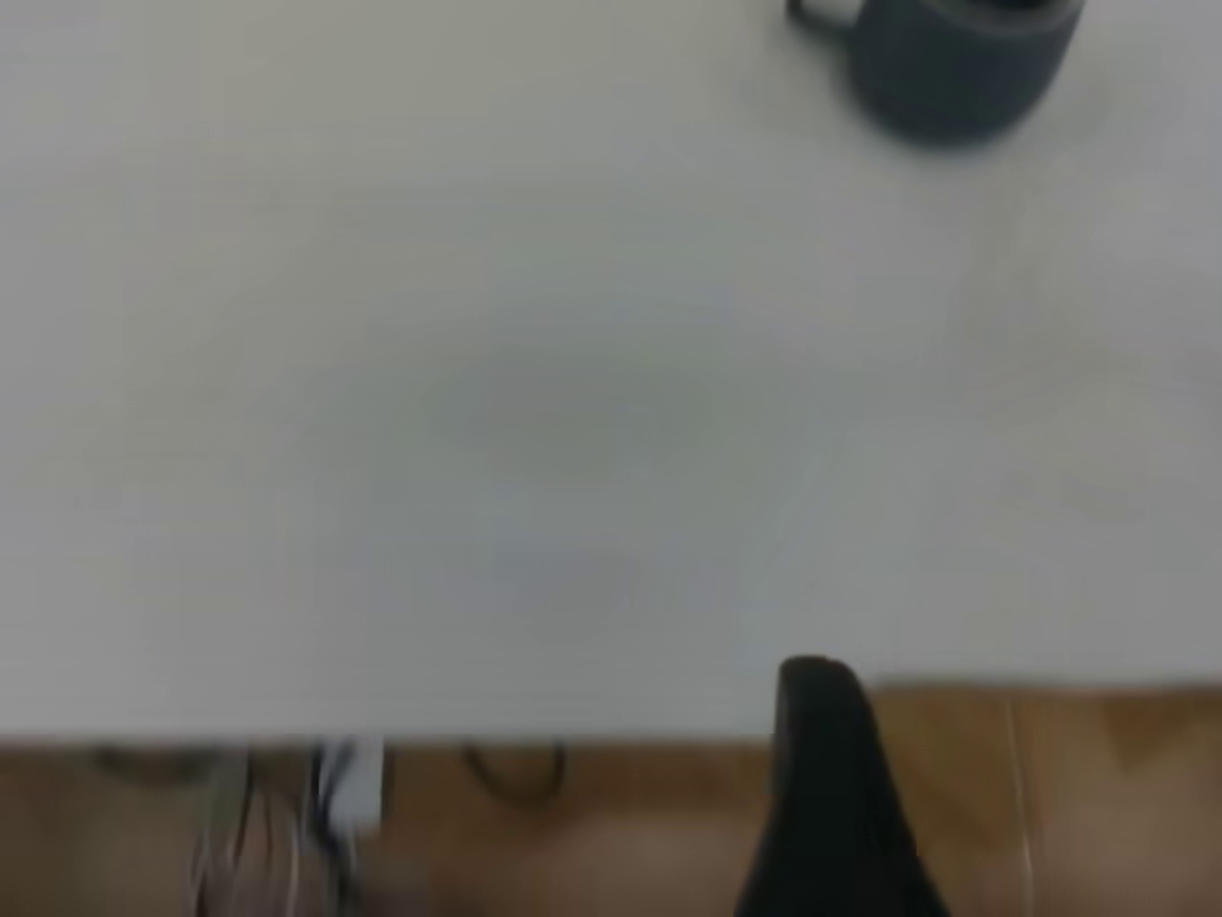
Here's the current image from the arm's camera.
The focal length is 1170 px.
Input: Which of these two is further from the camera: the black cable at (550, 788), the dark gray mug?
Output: the black cable
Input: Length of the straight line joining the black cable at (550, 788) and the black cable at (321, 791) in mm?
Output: 251 mm
